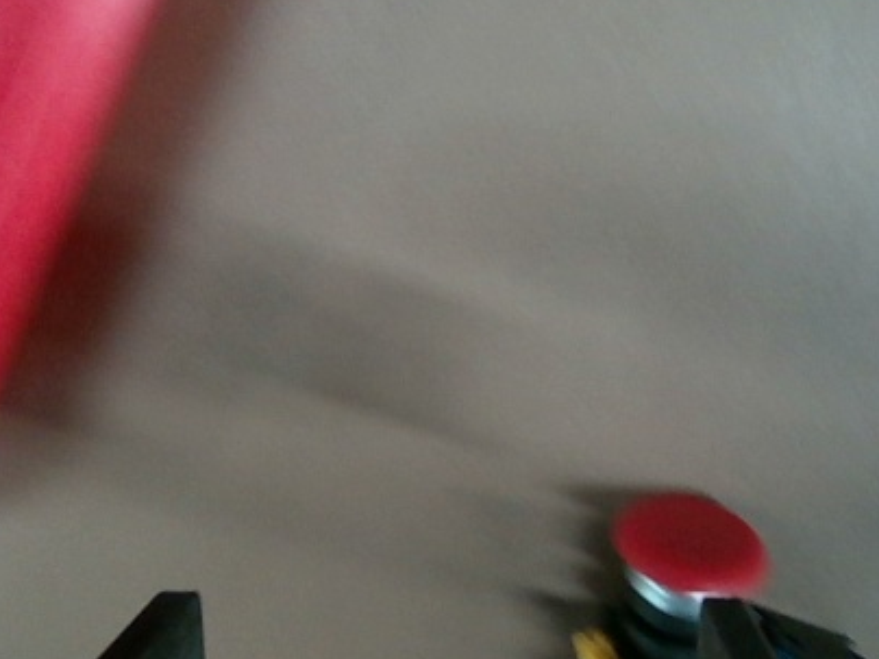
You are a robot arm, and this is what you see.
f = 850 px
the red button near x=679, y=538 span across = 3.9cm
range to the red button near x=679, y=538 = 22.0cm
